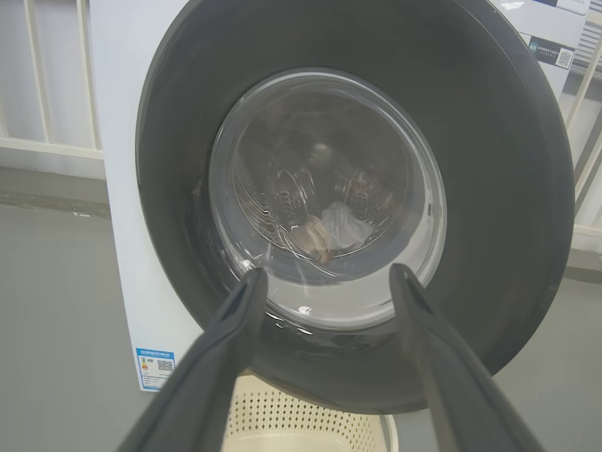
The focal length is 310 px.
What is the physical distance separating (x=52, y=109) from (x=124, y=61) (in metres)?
1.02

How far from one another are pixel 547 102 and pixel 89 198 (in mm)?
1371

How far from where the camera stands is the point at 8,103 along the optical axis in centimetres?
111.3

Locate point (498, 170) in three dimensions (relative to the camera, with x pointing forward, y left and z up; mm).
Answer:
(221, -155, 43)

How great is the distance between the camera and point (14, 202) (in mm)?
1167

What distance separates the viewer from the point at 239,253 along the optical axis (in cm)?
46.7

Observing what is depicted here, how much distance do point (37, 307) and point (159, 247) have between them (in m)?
0.58

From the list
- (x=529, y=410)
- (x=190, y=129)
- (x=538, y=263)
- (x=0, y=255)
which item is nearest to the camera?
(x=538, y=263)

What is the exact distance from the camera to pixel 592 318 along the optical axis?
0.99 metres

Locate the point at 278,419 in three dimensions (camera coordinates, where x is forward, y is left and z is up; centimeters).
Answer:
(55.3, 3.8, -34.5)

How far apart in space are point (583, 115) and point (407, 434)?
1.42m

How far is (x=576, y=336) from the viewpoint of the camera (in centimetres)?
88.8

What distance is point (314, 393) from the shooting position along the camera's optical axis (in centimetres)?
36.2

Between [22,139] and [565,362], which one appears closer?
[565,362]

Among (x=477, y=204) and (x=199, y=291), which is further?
(x=199, y=291)

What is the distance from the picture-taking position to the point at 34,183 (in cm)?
122.6

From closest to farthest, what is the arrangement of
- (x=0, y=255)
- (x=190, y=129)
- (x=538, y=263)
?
(x=538, y=263) < (x=190, y=129) < (x=0, y=255)

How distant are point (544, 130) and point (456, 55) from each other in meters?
0.08

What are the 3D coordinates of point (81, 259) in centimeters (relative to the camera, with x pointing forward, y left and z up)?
(97.8, 65.5, -10.1)

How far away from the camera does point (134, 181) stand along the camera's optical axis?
431mm

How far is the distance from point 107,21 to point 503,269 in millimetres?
486

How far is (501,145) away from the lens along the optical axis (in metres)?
0.21
